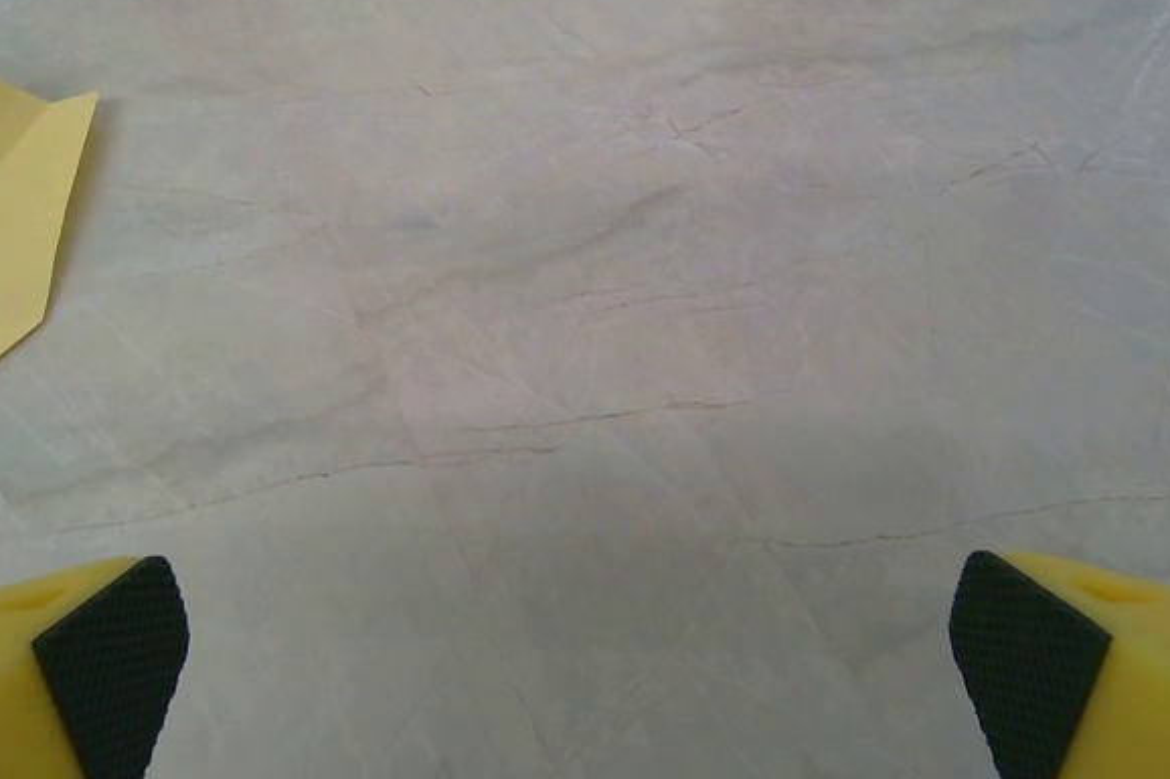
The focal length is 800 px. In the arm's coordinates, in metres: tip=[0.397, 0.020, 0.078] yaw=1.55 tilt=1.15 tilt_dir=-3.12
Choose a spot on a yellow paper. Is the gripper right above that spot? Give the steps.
Yellow paper: at (1, 150)
Spot straight below the gripper: (601, 723)
Gap right in the image: about -0.186 m
Gap up in the image: about 0.166 m
Image right, in the arm's axes = (cos(yaw), sin(yaw)) = (cos(1.55), sin(1.55)) = (0.021, 1.000)
Image up, in the arm's axes = (-sin(yaw), cos(yaw)) = (-1.000, 0.021)
Move = gap right * image right + gap up * image up = -0.186 * (0.021, 1.000) + 0.166 * (-1.000, 0.021) = (-0.170, -0.183) m
New position = tip + move = (0.397, 0.020) + (-0.170, -0.183) = (0.227, -0.163) m
Distance to move = sqrt((-0.170)^2 + (-0.183)^2) = 0.250 m
Lined up (within 0.02 m)? 0.250 >= 0.02, so no
